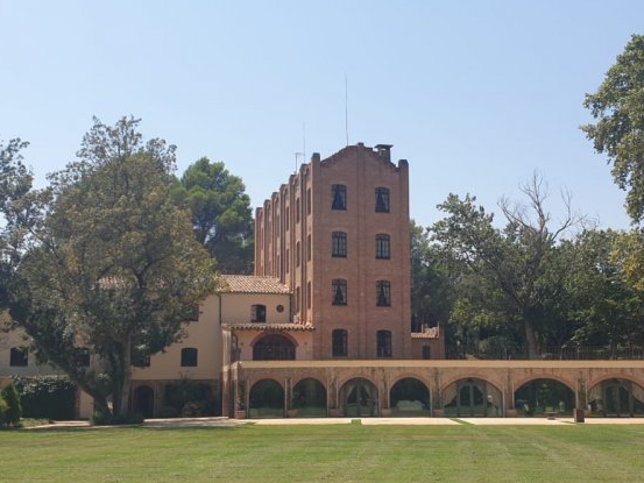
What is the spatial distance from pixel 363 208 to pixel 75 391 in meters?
18.6

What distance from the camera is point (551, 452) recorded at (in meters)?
24.0

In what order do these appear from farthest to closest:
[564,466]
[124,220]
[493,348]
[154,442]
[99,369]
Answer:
[493,348]
[99,369]
[124,220]
[154,442]
[564,466]

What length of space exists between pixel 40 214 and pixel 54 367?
8.61m

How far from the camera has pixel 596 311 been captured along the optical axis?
196ft

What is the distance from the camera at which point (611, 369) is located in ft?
154

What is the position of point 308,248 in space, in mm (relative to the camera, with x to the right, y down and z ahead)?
(-789, 402, 56356)

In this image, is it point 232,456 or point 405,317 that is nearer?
point 232,456

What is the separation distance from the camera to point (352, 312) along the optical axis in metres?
55.0

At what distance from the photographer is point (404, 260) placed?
56.3 metres

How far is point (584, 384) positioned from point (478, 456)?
84.9 ft

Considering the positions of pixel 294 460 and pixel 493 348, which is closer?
pixel 294 460

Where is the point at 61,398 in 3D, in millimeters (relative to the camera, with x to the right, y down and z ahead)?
(-13797, 8332, 52647)

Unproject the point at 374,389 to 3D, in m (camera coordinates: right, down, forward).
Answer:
(2.56, 7.22, 47.94)

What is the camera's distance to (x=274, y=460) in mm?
21907

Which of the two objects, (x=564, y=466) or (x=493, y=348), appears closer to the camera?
(x=564, y=466)

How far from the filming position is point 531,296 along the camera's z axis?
62.0 m

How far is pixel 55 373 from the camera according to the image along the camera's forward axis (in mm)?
54064

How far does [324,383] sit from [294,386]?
1.48m

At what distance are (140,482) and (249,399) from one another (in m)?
30.4

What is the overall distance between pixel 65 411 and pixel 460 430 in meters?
26.3

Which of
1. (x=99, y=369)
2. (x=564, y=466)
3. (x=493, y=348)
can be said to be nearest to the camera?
(x=564, y=466)

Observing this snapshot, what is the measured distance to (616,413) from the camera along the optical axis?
46811 mm
